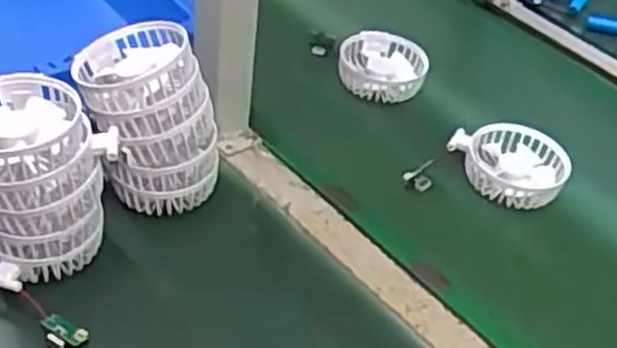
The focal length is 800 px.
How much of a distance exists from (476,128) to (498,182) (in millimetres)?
70

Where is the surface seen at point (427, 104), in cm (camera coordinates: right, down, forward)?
(12.0, -7.0, 81.3)

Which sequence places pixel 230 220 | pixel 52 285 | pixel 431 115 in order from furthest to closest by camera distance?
pixel 431 115 > pixel 230 220 > pixel 52 285

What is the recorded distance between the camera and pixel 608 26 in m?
0.946

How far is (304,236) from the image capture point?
64.7cm

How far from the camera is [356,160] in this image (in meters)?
0.735

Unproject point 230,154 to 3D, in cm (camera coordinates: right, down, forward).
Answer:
(-7.0, -1.7, 71.1)

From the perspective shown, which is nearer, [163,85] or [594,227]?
[163,85]

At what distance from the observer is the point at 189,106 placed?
61.5 cm

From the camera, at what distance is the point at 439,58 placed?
3.122ft

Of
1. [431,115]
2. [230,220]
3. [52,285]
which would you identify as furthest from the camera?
[431,115]

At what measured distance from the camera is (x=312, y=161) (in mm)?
747

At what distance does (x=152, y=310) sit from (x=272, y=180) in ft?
0.538

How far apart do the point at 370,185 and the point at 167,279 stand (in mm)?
207

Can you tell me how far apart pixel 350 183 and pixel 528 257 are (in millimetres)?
166

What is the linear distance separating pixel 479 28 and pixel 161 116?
1.686ft

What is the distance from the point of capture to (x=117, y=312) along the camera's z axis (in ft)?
1.880

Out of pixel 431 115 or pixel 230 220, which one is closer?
pixel 230 220

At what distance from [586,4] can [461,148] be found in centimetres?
34.8

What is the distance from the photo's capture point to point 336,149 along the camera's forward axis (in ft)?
2.476

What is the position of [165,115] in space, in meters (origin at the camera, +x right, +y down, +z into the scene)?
(-0.107, -0.044, 0.595)

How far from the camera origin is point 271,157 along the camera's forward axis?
2.365 ft
